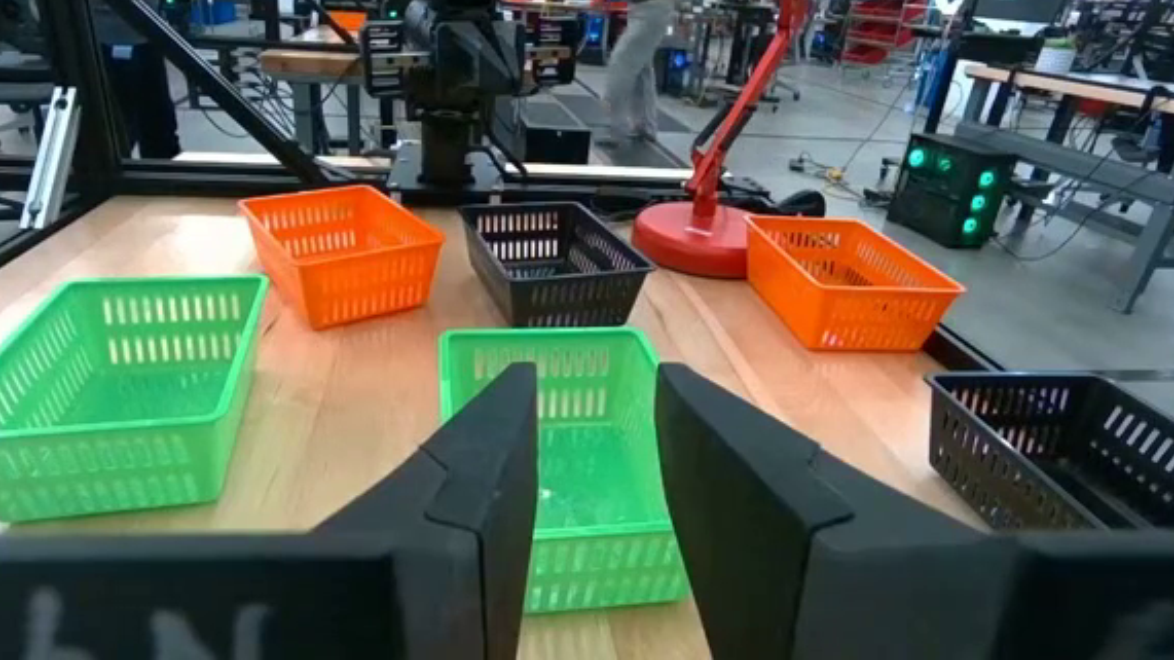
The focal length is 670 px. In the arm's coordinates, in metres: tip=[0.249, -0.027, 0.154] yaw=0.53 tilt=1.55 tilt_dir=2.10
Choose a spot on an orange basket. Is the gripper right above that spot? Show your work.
Orange basket: at (858, 297)
Going straight down, the gripper lands: below the image
Offset right in the image ≈ 0.215 m
Offset up in the image ≈ 0.335 m
Image right, in the arm's axes = (cos(yaw), sin(yaw)) = (cos(0.53), sin(0.53)) = (0.863, 0.506)
Image up, in the arm's axes = (-sin(yaw), cos(yaw)) = (-0.506, 0.863)
Move = offset right × image right + offset up × image up = 0.215 × (0.863, 0.506) + 0.335 × (-0.506, 0.863) = (0.016, 0.398) m
Goal = tip + move = (0.249, -0.027) + (0.016, 0.398) = (0.265, 0.371) m
Length of the move = √(0.016² + 0.398²) = 0.398 m
Lined up (within 0.02 m)? 0.398 ≥ 0.02, so no
